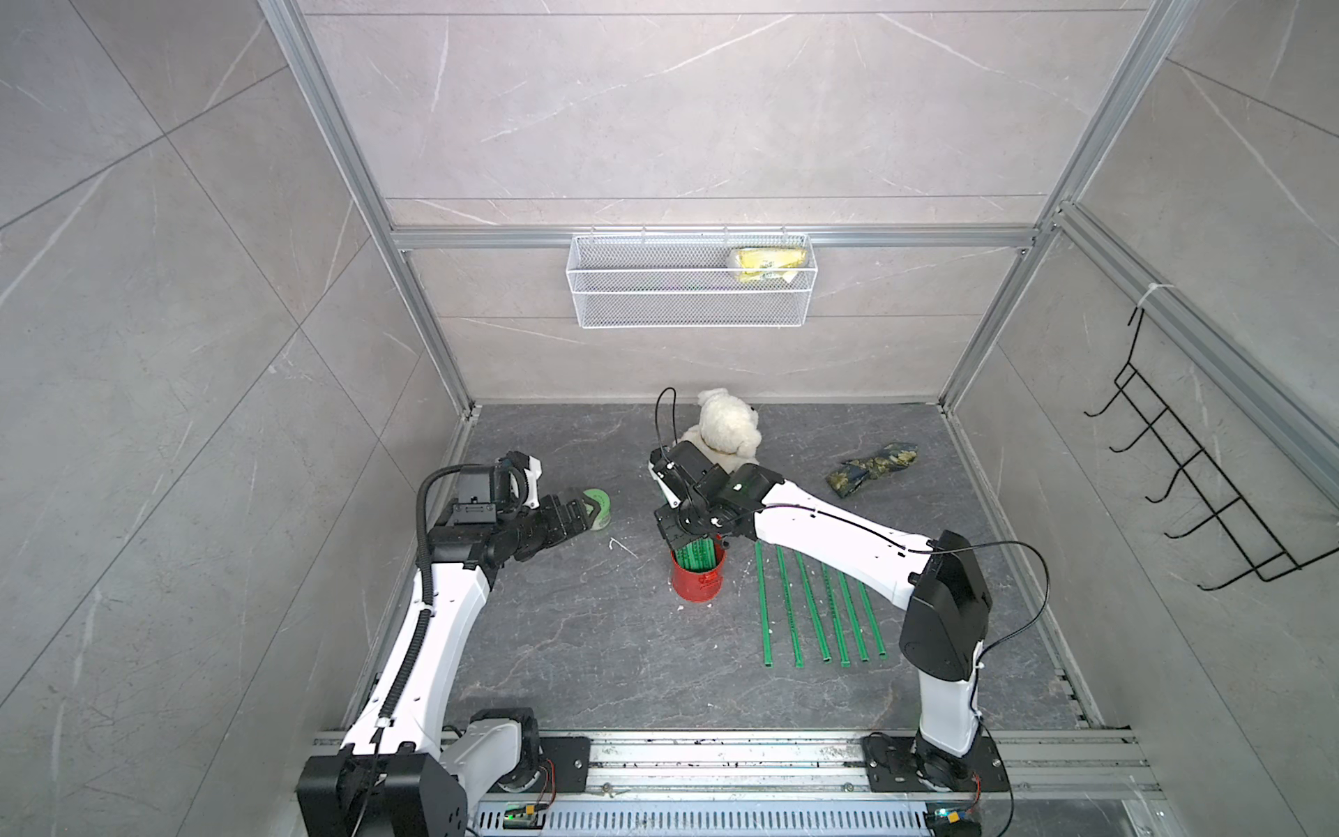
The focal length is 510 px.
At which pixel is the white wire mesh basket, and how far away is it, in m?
(761, 280), 0.908 m
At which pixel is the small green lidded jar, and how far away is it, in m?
(599, 496), 1.002 m
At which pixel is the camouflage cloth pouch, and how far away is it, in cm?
(844, 481), 106.7 cm
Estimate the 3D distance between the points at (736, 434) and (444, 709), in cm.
61.5
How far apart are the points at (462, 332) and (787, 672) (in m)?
0.949
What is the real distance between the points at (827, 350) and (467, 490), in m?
0.848
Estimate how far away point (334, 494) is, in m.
0.822
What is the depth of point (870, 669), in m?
0.843
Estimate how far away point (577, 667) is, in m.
0.844
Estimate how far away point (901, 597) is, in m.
0.495
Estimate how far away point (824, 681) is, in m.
0.829
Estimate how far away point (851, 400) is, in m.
1.249
